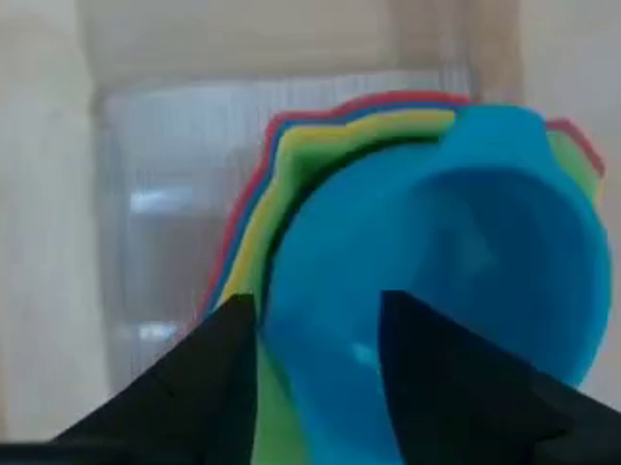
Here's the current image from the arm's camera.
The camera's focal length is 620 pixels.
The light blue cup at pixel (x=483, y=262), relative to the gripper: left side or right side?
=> Right.
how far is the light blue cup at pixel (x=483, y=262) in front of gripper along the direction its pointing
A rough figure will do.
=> ~1 cm.
